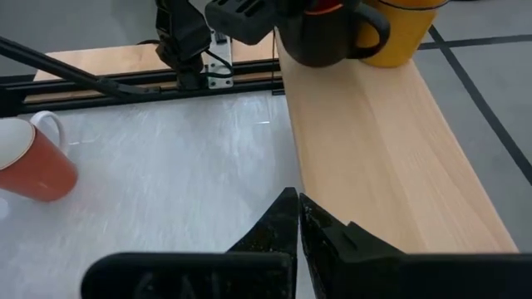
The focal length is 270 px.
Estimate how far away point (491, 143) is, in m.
1.468
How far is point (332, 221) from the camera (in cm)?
7.5
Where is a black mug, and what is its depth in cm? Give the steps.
Position in the image: (318, 33)
Edge pixels: (285, 48), (387, 20)
Span in the image = sqrt((387 - 285)^2 + (48 - 20)^2) = 106 px
Actual span ≈ 12.0 cm
Distance = focal length * actual span / span in the image = 270 * 12.0 / 106 = 30.6 cm
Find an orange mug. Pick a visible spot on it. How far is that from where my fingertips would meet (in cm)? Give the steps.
Where the fingertips would meet: pixel (293, 197), depth ≈ 10.9 cm
Orange mug: pixel (37, 169), depth ≈ 37.6 cm
Ahead = object depth - fingertip depth = 37.6 - 10.9 = 26.7 cm
Right of the fingertips ≈ -33.4 cm
Down from the fingertips ≈ 0.8 cm
Straight-line distance = sqrt(ahead^2 + right^2 + down^2) = sqrt(26.7^2 + (-33.4)^2 + 0.8^2) = 42.8 cm
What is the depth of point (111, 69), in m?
0.596
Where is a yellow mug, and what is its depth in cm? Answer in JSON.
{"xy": [409, 13], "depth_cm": 31.3}
